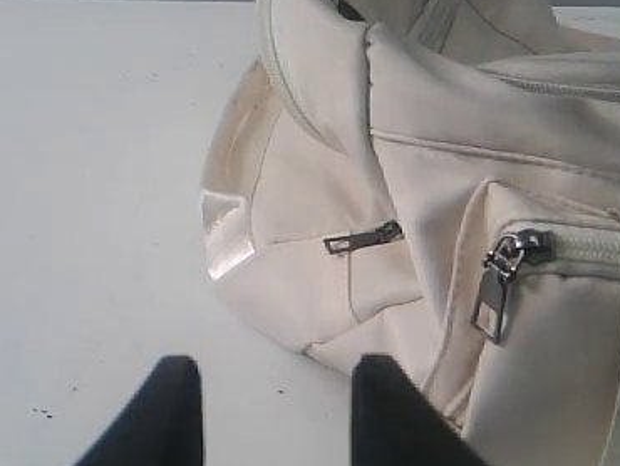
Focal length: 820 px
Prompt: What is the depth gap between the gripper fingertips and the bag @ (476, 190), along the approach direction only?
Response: Approximately 5.1 in

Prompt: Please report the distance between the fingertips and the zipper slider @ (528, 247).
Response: Approximately 5.0 in

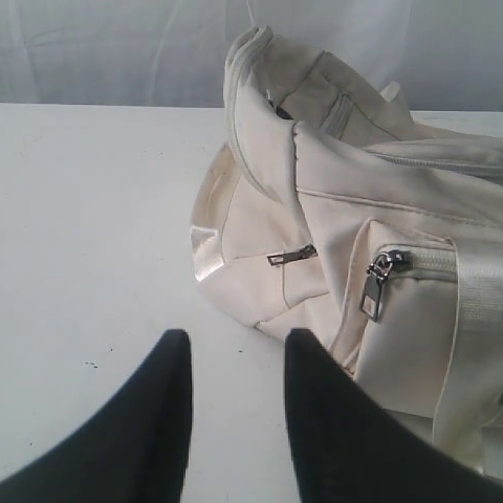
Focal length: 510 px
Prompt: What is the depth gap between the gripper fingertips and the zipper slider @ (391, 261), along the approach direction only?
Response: Approximately 4.2 in

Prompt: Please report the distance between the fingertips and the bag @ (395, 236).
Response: Approximately 5.4 in

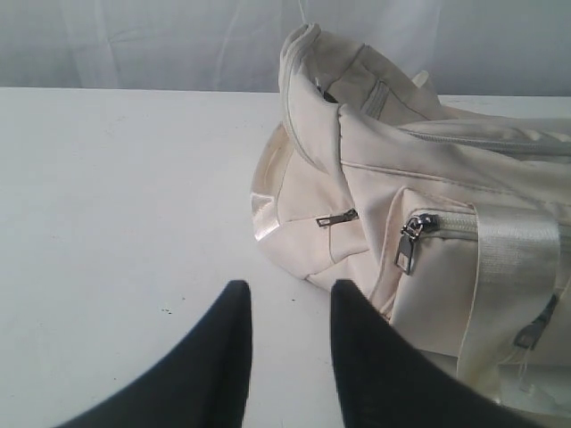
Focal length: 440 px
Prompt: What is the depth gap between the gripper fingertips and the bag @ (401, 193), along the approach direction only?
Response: Approximately 5.1 in

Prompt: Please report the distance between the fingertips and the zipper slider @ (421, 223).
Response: Approximately 5.0 in

